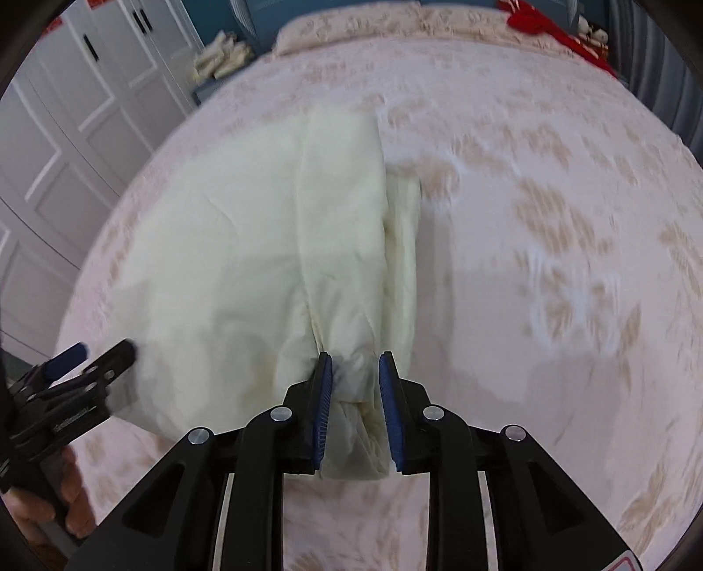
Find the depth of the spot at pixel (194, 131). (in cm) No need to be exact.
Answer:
About 54 cm from the camera.
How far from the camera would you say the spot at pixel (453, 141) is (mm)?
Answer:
Around 294 mm.
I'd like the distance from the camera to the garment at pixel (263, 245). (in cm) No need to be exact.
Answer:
13 cm or so.
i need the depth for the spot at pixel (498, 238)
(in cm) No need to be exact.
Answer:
Estimated at 22 cm.
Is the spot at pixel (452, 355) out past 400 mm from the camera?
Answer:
no
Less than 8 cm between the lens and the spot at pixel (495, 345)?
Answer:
no
